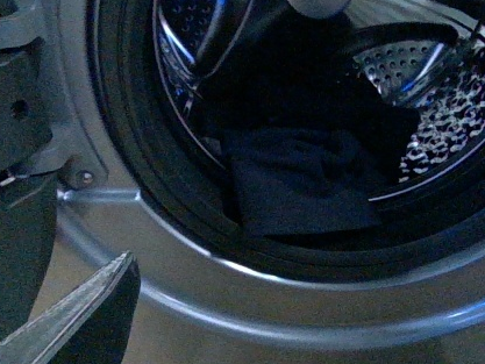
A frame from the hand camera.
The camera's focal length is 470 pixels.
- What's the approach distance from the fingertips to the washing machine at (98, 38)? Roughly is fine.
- 21 cm
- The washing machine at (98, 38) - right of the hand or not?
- no
